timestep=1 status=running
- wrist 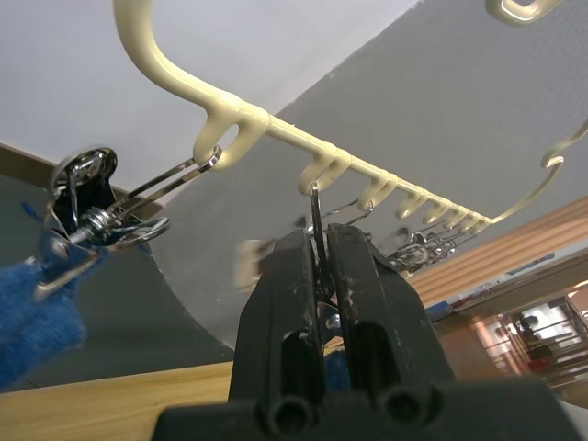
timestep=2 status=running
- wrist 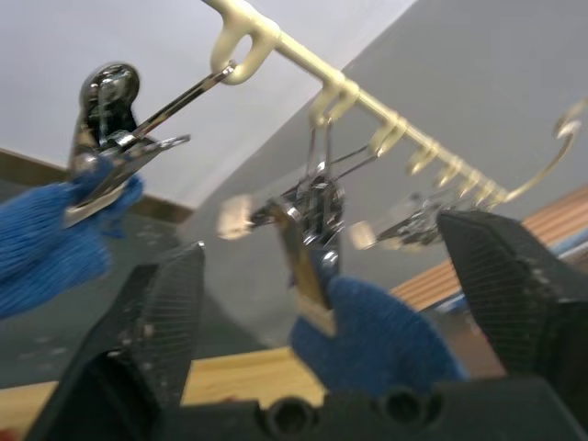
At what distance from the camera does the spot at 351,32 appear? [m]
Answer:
Maybe 0.97 m.
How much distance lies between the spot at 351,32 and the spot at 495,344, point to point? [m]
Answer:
About 1.04 m.
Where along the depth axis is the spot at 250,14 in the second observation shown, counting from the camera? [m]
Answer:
0.14 m.
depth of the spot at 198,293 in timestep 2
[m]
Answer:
I'd estimate 0.10 m.
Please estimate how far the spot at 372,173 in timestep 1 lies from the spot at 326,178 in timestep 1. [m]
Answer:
About 0.05 m.
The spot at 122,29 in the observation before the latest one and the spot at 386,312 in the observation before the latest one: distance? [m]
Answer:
They're about 0.08 m apart.
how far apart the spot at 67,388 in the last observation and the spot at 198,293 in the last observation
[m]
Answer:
Best guess: 0.04 m.
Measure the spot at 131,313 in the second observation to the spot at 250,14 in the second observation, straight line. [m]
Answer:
The distance is about 0.12 m.
